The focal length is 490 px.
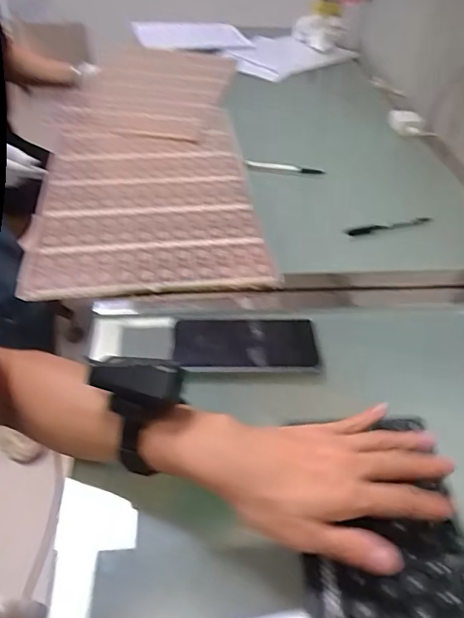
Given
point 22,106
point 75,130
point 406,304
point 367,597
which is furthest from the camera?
point 22,106

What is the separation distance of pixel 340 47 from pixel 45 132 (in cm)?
81.0

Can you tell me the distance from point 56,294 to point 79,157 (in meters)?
0.330

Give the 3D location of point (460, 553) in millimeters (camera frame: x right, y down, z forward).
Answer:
(165, 177, 353)

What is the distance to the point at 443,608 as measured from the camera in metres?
0.325

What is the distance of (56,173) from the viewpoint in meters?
0.746

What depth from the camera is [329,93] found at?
115.1cm

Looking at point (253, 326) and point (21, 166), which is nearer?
point (253, 326)

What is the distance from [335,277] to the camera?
2.005 feet

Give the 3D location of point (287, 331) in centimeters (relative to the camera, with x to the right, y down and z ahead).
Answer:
(6.0, 2.5, 53.0)

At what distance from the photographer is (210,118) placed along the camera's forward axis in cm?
91.8

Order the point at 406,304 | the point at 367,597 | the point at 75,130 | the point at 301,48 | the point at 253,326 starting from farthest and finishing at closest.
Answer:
the point at 301,48 > the point at 75,130 > the point at 406,304 > the point at 253,326 > the point at 367,597

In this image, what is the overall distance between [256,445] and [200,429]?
4.3 cm

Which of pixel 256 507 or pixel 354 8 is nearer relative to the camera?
pixel 256 507

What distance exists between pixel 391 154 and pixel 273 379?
72.0 cm

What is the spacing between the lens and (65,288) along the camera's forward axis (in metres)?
0.555

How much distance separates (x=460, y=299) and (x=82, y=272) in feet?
1.512

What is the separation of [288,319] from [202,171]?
1.126 feet

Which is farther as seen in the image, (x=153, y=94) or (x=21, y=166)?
(x=153, y=94)

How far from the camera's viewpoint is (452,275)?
0.633 meters

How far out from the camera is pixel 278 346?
0.511m

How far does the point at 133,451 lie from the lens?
371mm

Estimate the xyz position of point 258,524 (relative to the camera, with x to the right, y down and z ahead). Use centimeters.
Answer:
(1.8, 14.8, 33.4)
